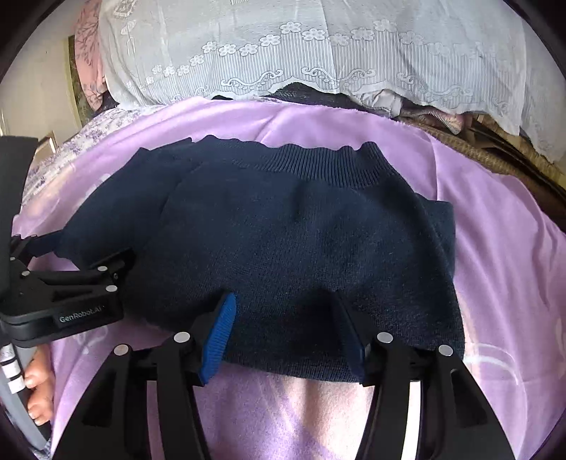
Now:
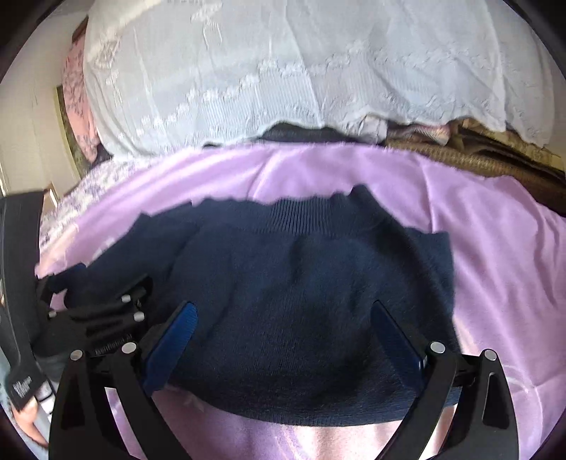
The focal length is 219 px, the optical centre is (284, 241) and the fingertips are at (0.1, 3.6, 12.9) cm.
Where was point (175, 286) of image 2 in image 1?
[168, 221]
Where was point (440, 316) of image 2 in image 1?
[441, 277]
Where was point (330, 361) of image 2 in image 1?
[325, 308]
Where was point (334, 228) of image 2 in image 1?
[339, 178]
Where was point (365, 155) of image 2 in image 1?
[377, 123]
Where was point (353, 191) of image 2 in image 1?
[362, 147]
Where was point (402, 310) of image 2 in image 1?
[404, 265]
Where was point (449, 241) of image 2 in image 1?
[453, 212]
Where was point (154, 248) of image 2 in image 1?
[149, 179]
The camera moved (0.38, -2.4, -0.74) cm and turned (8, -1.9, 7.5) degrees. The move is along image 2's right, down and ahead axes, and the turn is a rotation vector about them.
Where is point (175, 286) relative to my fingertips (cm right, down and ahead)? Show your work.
In image 1: (168, 221)
Lens distortion: too large to triangulate
Depth: about 16.1 cm
Right of the camera: about -9.0 cm
Down from the camera: about 3.6 cm
Offset = (right, down, depth) - fingertips = (-9.0, 3.6, 16.1) - (0.1, 3.6, 12.9) = (-9.1, 0.0, 3.2) cm
Between the fingers? no
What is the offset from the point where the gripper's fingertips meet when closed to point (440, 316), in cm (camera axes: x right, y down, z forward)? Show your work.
In image 1: (441, 277)
Lens distortion: too large to triangulate
Depth: about 11.2 cm
Right of the camera: about 10.4 cm
Down from the camera: about 5.0 cm
Offset = (right, down, depth) - fingertips = (10.4, 5.0, 11.2) - (0.1, 3.6, 12.9) = (10.3, 1.4, -1.7) cm
Between the fingers? no
